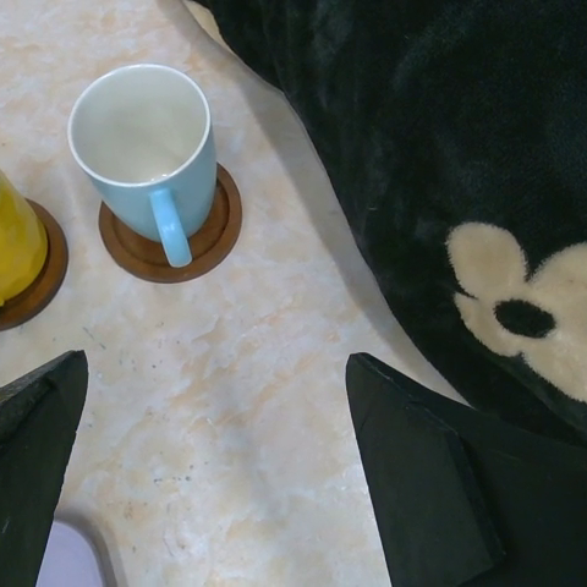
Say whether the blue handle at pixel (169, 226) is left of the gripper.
Yes

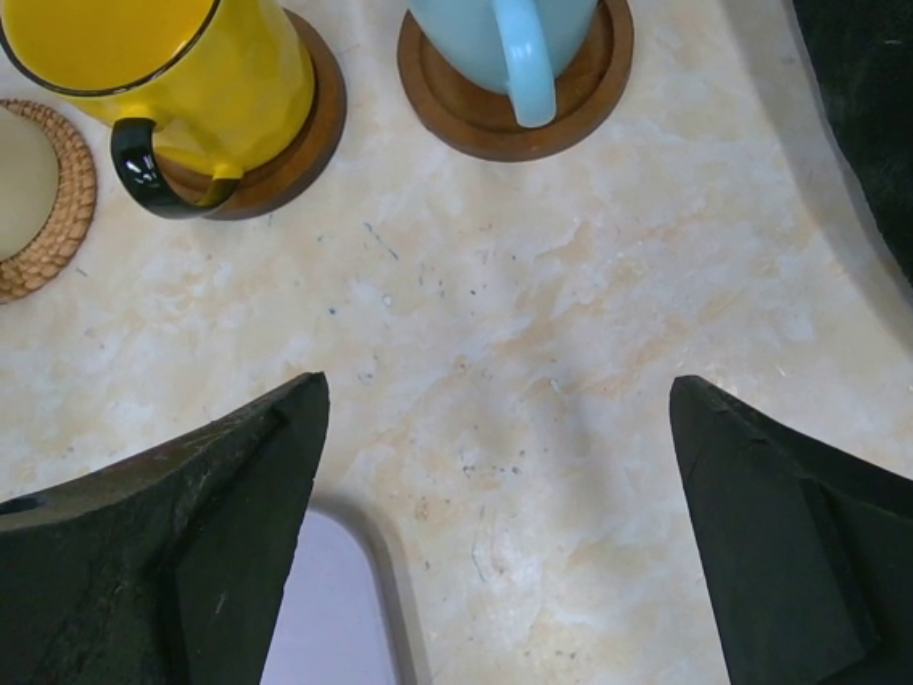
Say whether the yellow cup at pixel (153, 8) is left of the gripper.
Yes

